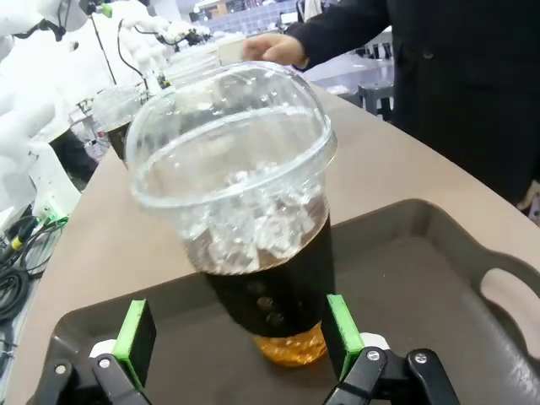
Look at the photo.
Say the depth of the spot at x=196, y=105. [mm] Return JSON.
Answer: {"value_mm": 110}
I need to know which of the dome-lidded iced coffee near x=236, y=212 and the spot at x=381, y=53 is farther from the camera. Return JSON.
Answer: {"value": "spot at x=381, y=53"}
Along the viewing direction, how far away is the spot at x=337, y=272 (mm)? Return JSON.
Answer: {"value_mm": 251}
